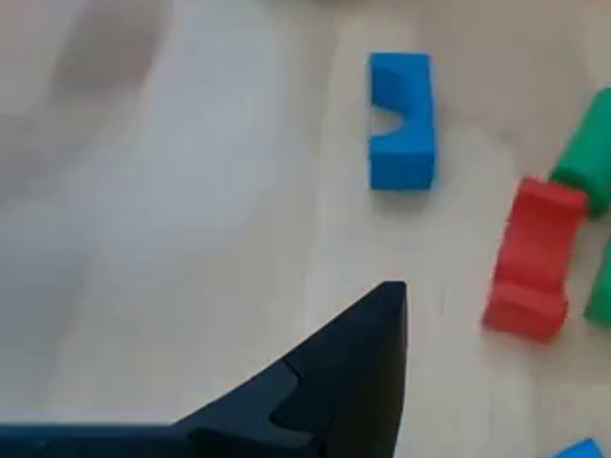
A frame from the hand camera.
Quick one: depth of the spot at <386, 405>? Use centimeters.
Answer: That's 8.8cm.
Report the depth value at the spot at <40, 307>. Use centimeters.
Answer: Its depth is about 28.6cm.
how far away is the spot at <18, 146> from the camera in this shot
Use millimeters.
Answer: About 329mm from the camera.
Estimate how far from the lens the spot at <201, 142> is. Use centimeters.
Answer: Its depth is about 32.1cm.
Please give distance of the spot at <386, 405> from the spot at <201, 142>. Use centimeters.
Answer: The distance is about 25.0cm.
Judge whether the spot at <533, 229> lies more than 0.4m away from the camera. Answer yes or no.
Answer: no
